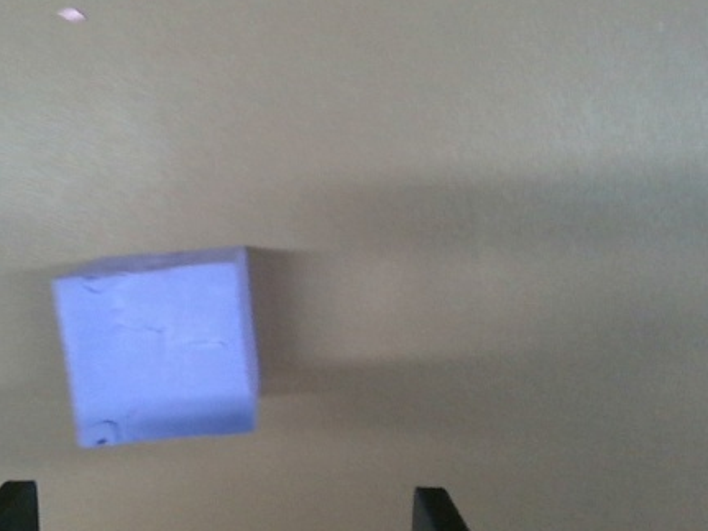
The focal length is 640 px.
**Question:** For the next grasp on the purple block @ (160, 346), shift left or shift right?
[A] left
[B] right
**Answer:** A

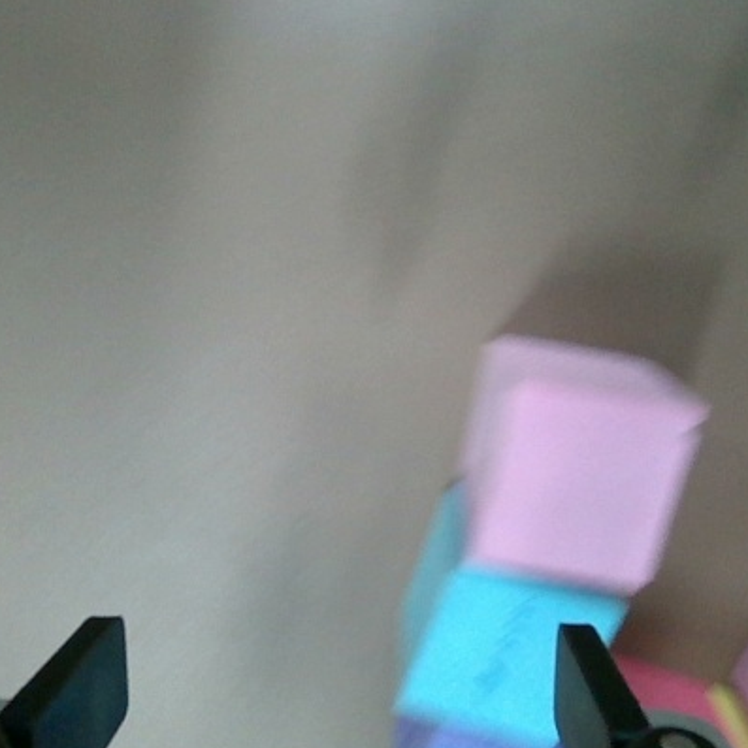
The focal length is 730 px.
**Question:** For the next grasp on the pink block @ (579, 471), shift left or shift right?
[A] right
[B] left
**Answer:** A

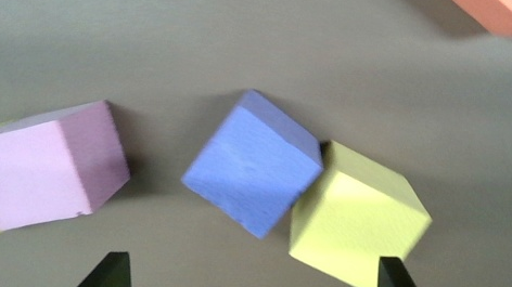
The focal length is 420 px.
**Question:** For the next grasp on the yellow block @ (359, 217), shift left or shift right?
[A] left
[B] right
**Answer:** B

